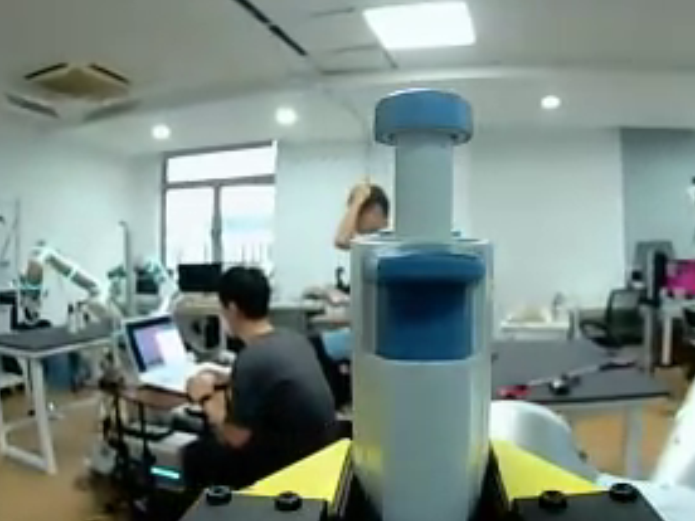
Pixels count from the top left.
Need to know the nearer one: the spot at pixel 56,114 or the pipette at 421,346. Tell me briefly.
It looks like the pipette at 421,346 is nearer.
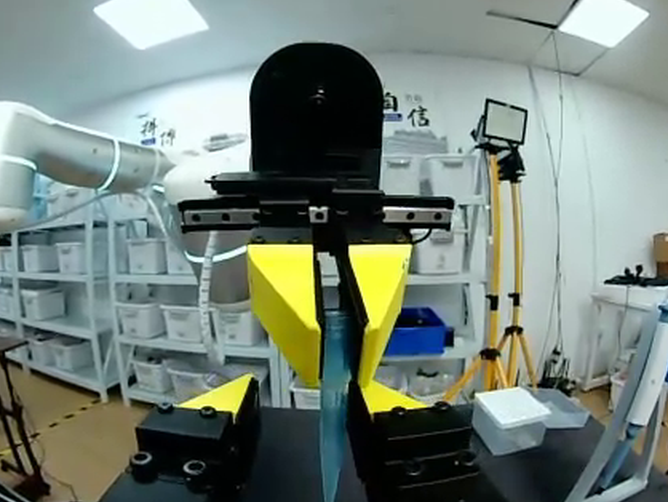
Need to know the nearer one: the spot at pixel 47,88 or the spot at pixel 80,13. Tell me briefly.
It looks like the spot at pixel 80,13 is nearer.
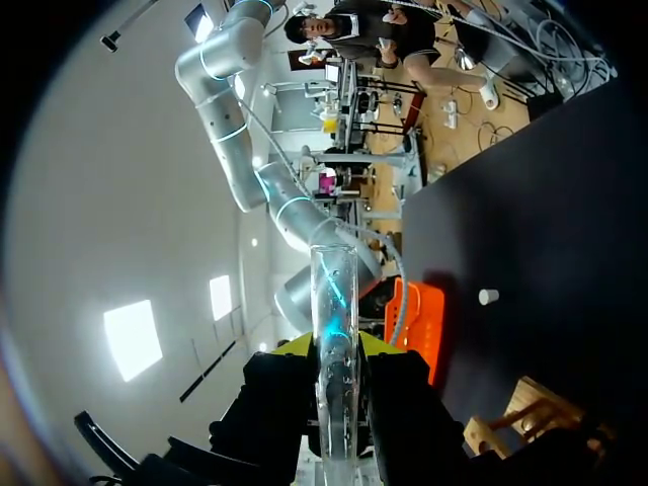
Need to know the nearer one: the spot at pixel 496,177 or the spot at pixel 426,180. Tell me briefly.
It looks like the spot at pixel 496,177 is nearer.
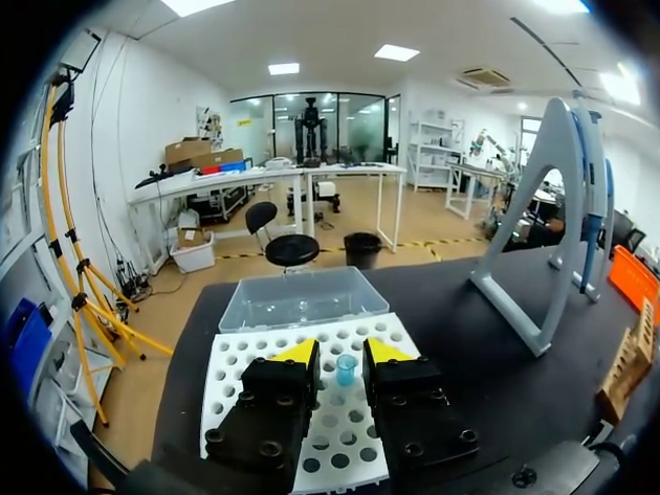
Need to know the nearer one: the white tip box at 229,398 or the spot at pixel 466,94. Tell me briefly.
It looks like the white tip box at 229,398 is nearer.
